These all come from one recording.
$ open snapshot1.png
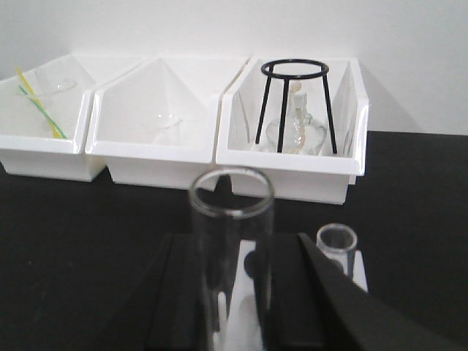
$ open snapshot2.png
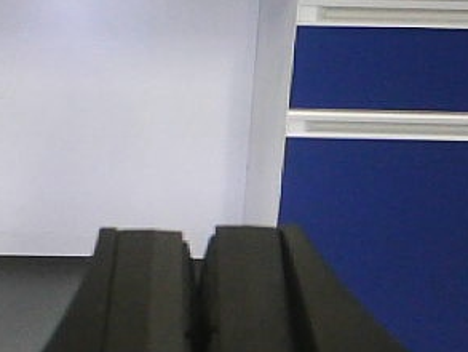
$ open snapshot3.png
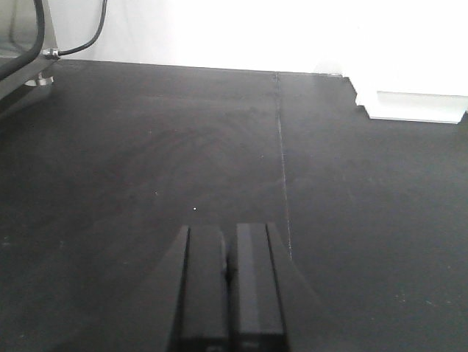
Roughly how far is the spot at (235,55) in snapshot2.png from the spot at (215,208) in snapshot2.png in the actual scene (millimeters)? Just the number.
301
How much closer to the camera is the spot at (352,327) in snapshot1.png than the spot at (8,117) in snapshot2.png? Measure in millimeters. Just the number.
1245
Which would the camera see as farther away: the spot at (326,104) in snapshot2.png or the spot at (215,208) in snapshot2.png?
spot at (215,208) in snapshot2.png
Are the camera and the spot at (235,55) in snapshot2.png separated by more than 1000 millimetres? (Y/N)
Y
